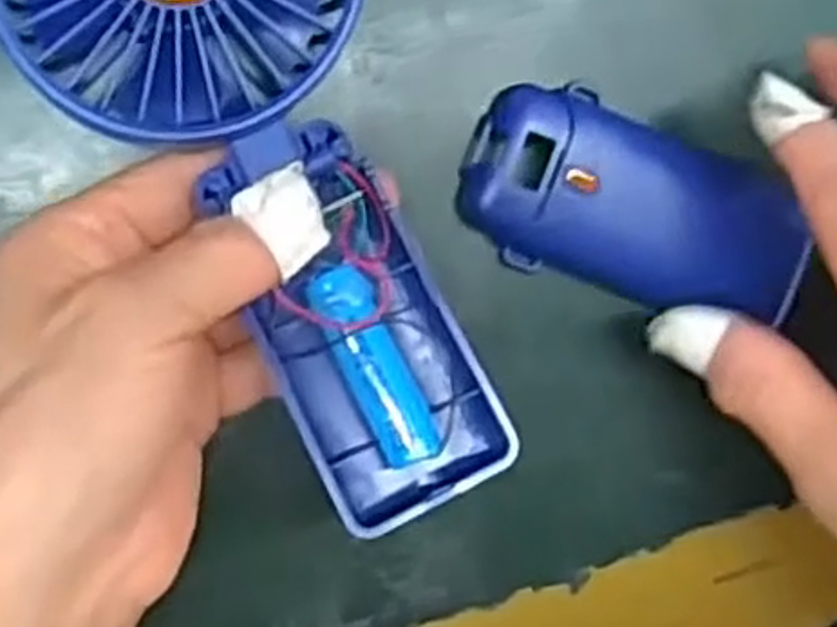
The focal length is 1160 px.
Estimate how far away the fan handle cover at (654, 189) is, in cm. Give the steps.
Edges: (466, 148), (808, 260)
Physical size ≈ 9.6 cm
Size in the image = sqrt((808 - 466)^2 + (260 - 148)^2) = 360 px
Distance from the camera = focal length * physical size / size in the image = 1160 * 9.6 / 360 = 30.9 cm
